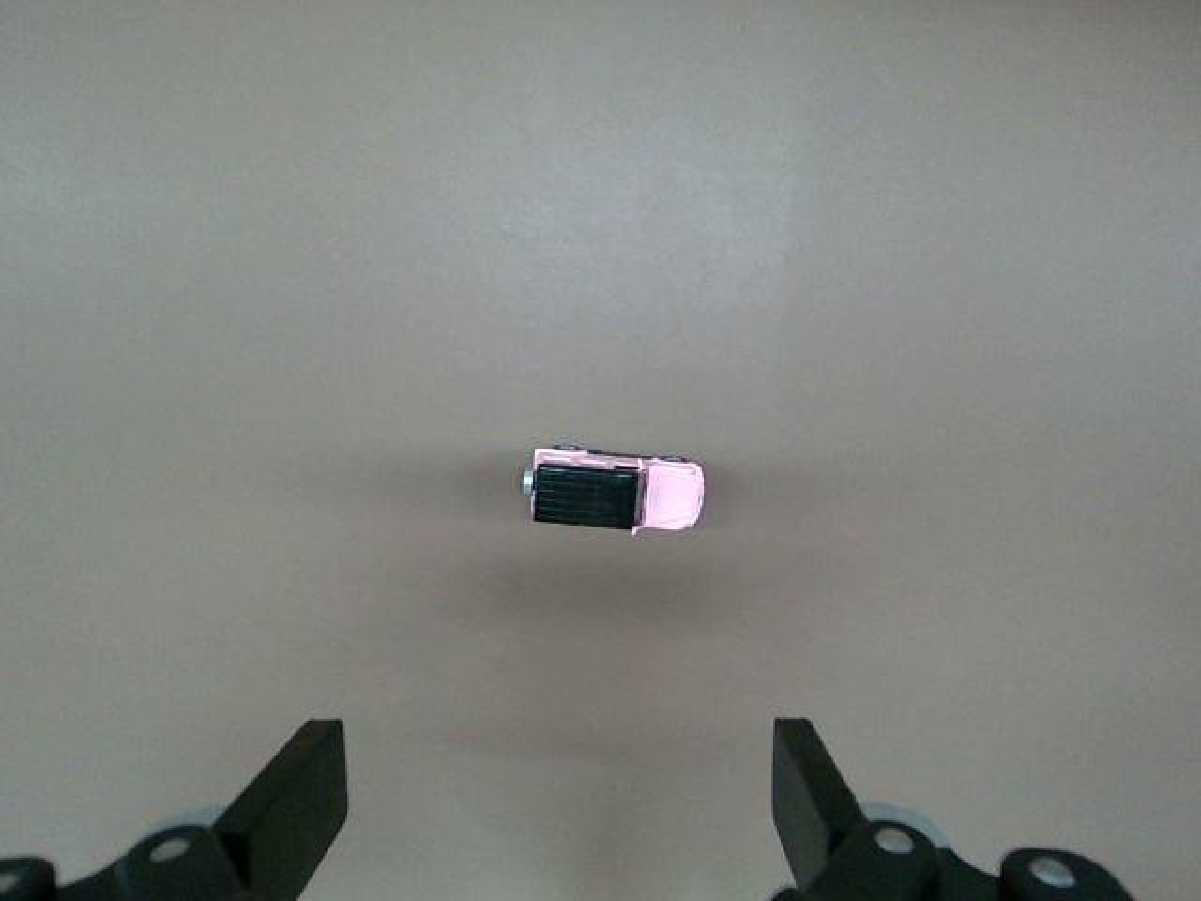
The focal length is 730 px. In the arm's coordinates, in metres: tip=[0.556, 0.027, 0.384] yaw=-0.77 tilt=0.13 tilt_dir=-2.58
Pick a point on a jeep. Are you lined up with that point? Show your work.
Jeep: pixel (614, 496)
Where the gripper would land: (608, 430)
Error right in the image ≈ 0.007 m
Error up in the image ≈ -0.026 m
Image right, in the arm's axes = (cos(yaw), sin(yaw)) = (cos(-0.77), sin(-0.77)) = (0.718, -0.696)
Image up, in the arm's axes = (-sin(yaw), cos(yaw)) = (0.696, 0.718)
Move = error right * image right + error up * image up = 0.007 * (0.718, -0.696) + (-0.026) * (0.696, 0.718) = (-0.013, -0.024) m
Goal = tip + move = (0.556, 0.027) + (-0.013, -0.024) = (0.543, 0.003) m
Distance to move = sqrt((-0.013)^2 + (-0.024)^2) = 0.027 m
Lined up (within 0.02 m)? 0.027 >= 0.02, so no
